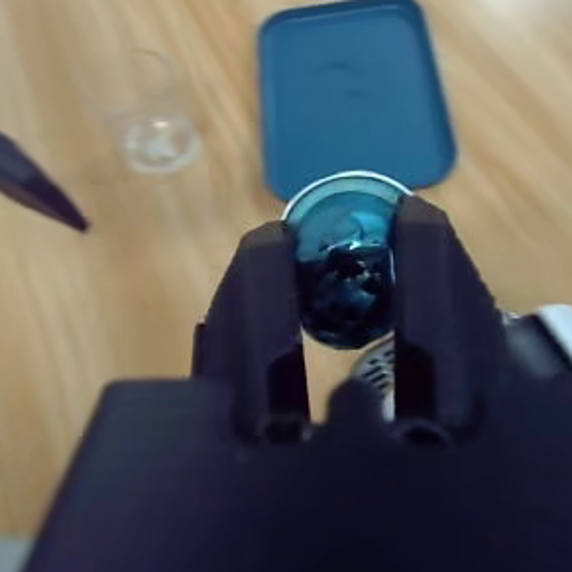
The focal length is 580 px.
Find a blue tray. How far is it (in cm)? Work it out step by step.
Pixel: (348, 77)
Edge pixels: (263, 103), (441, 87)
Size in the image = sqrt((441 - 263)^2 + (103 - 87)^2) = 179 px
Actual size: about 16.7 cm
Distance from the camera = focal length * actual size / size in the image = 580 * 16.7 / 179 = 54.1 cm
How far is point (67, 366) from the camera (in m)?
0.44
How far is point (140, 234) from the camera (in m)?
0.49
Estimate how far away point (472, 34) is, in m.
0.58
